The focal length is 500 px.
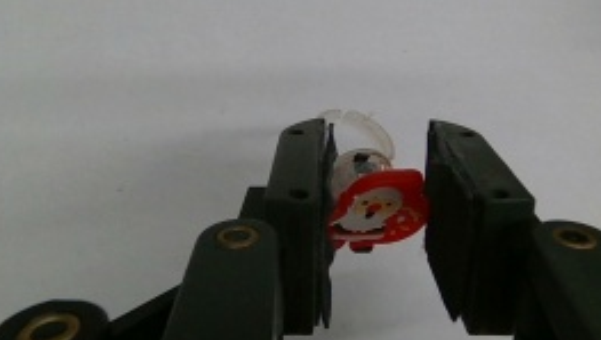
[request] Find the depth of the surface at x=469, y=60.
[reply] 181 millimeters.
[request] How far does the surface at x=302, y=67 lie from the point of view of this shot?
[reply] 164 millimeters.
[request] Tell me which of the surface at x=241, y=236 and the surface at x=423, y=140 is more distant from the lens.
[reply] The surface at x=423, y=140.
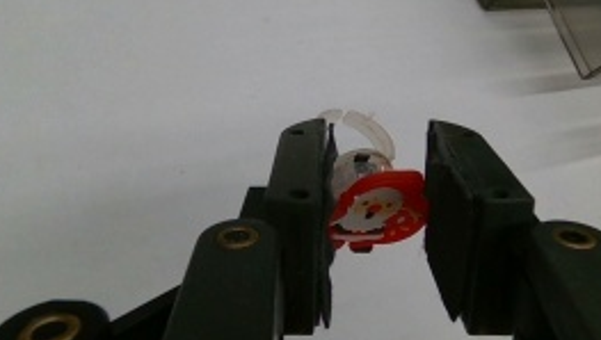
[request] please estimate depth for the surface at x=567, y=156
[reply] 237 millimeters.
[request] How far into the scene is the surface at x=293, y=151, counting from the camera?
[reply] 97 millimeters.
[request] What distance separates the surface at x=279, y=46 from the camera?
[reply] 223 millimeters.
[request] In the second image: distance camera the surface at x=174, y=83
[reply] 202 millimeters.
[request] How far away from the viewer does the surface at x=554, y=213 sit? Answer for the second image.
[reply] 219 millimeters.
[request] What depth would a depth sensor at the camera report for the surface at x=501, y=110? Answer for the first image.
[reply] 175 millimeters.
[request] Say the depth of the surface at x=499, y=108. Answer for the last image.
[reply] 239 millimeters.
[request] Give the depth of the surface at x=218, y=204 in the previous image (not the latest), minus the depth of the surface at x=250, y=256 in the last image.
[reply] 73 millimeters.
